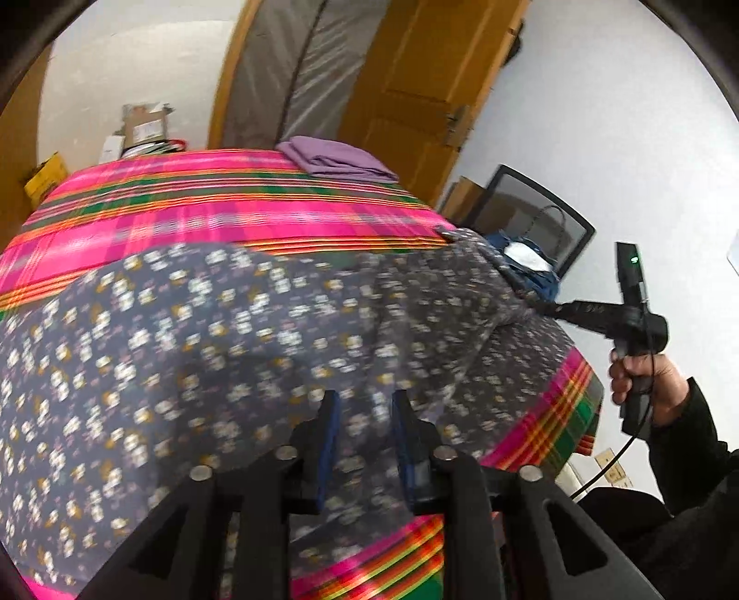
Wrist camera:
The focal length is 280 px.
What depth does the camera see the pink plaid cover at pixel (185, 203) at? -> 28.3 centimetres.
What distance separates the surface at (227, 327) from the camera? -> 17.1 centimetres.
Depth reading at the folded purple cloth at pixel (337, 159)? -> 50.0 centimetres.
Estimate how far the folded purple cloth at pixel (337, 159) lies from the pink plaid cover at pixel (185, 203) in the physical scene. -> 32.8 centimetres.
